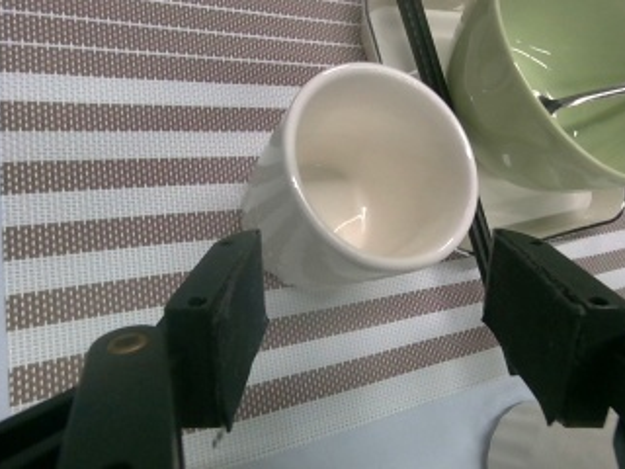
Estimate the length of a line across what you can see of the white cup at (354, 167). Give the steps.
Actual size: about 6.0 cm
Edge pixels: (336, 68), (374, 278)
Size in the image = sqrt((374 - 336)^2 + (278 - 68)^2) = 213 px
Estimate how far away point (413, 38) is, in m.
0.205
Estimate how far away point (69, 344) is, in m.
0.139
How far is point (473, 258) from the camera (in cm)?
21.4
